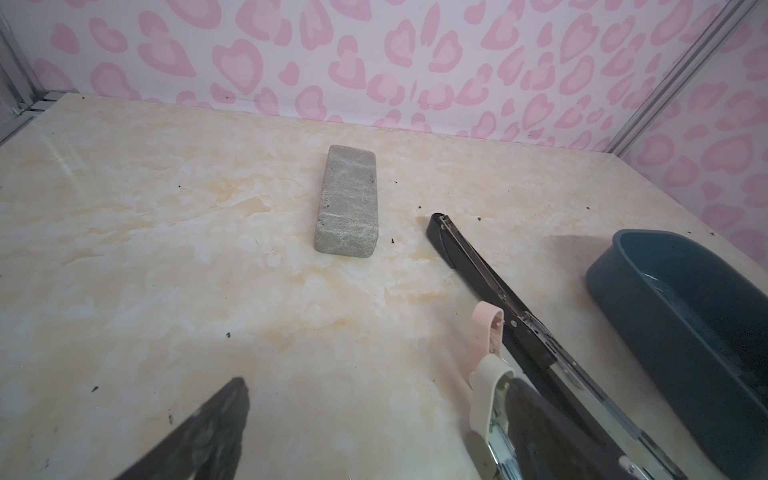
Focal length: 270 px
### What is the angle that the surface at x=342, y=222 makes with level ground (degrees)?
1 deg.

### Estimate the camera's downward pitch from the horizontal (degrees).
45 deg.

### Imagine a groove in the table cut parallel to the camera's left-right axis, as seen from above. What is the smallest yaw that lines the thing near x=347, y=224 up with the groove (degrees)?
87 deg.

